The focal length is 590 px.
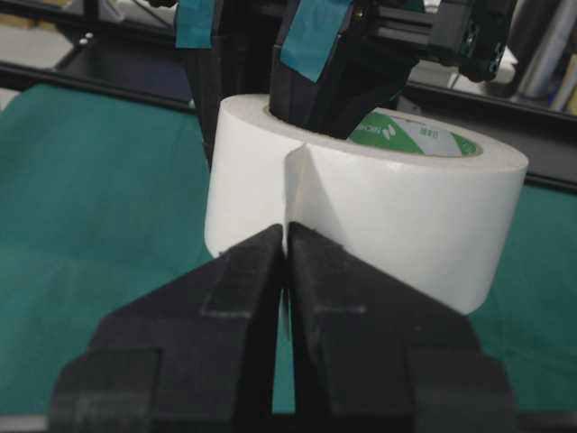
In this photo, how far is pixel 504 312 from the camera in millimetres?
474

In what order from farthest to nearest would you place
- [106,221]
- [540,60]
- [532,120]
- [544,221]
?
[540,60]
[532,120]
[544,221]
[106,221]

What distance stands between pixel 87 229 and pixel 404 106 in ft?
1.331

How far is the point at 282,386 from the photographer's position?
384 mm

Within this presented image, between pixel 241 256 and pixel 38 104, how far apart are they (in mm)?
561

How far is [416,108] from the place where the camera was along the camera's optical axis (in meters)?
0.708

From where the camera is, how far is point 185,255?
46.6 centimetres

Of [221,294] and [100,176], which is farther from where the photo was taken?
[100,176]

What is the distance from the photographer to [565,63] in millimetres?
2851

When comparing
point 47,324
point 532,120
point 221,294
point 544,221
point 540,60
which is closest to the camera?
point 221,294

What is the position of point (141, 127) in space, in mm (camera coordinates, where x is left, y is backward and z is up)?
(149, -599, 100)

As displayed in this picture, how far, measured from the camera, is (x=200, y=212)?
510 millimetres

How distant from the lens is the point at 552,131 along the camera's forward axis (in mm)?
748

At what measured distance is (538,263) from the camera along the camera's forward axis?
530mm

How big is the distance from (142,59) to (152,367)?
712 mm

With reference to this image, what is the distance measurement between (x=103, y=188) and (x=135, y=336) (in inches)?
18.32

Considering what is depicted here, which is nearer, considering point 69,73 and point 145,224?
point 145,224

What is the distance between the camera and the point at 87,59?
70.2cm

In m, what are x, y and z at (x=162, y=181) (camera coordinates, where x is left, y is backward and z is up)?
(0.114, -0.535, 0.039)

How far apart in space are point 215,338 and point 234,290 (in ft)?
0.065

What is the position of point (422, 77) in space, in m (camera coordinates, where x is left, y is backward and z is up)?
(-0.243, -1.042, 0.264)

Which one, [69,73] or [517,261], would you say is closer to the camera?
[517,261]

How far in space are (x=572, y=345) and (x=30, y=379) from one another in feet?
1.297
